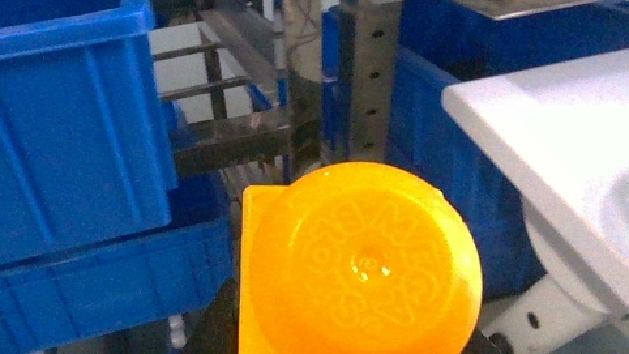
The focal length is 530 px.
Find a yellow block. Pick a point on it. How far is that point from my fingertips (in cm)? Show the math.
Where the fingertips would meet: pixel (320, 301), depth ~ 10.0 cm
Yellow block: pixel (350, 328), depth ~ 6.5 cm
Forward = object depth - fingertip depth = 6.5 - 10.0 = -3.5 cm
Right of the fingertips ~ 0.1 cm
Down from the fingertips ~ -0.5 cm
Distance = sqrt(forward**2 + right**2 + down**2) = sqrt((-3.5)**2 + 0.1**2 + (-0.5)**2) = 3.5 cm
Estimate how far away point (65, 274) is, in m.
0.80
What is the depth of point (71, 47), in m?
0.31
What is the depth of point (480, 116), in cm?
45.0
